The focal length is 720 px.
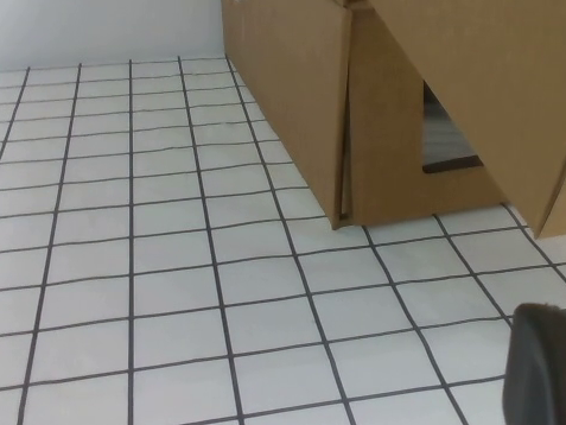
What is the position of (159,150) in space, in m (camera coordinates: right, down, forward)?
(-0.093, -0.047, 0.540)

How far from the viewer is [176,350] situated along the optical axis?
355 millimetres

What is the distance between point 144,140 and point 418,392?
311mm

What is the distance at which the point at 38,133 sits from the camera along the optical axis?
564 millimetres

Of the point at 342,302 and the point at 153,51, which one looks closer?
the point at 342,302

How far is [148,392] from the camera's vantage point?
33.2cm

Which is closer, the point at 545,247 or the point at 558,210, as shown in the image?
the point at 558,210

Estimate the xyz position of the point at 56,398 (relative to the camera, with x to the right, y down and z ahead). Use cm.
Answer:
(-10.2, 8.4, 32.9)

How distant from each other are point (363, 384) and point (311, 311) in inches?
2.24

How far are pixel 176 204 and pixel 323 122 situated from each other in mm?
113

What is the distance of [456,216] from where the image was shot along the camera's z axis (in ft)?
1.50

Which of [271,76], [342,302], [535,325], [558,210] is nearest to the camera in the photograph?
[535,325]

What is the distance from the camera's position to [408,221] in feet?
1.49

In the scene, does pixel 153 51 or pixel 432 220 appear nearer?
pixel 432 220

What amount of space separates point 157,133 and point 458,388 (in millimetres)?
325

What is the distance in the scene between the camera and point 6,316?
378 millimetres

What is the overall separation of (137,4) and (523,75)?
19.80 inches

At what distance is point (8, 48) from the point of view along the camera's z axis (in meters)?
0.67

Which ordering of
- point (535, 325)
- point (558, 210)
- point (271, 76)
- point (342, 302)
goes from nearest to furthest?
point (535, 325)
point (558, 210)
point (342, 302)
point (271, 76)

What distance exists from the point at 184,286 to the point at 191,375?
6.9 centimetres

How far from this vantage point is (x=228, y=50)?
69.4 centimetres

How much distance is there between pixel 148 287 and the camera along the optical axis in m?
0.40

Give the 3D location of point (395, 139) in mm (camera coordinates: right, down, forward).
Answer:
(66, -43, 420)
